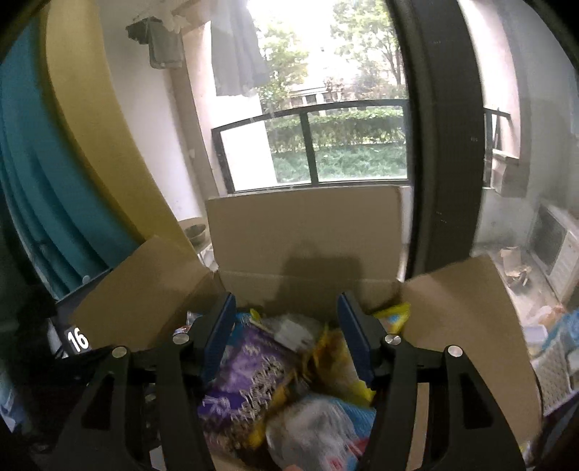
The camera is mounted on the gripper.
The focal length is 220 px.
**For this image, is pixel <201, 277> less than 0.1 m away from the camera? Write 1 for yes and 0 for no.**
0

**Pixel <235, 66> is how far from the camera? [m] Just the number.**
0.800

**Next, the distance between pixel <458, 221> and pixel <258, 82>. [m] Just the number.**
0.962

**Distance from pixel <307, 175> to pixel <162, 216>? [m] Just the number.**
1.559

**Looking at this photo, what's the depth of pixel <258, 82>? [m] Just the number.**
0.808

**Nearer to camera: pixel <307, 175>, or pixel <458, 221>?**
pixel <458, 221>

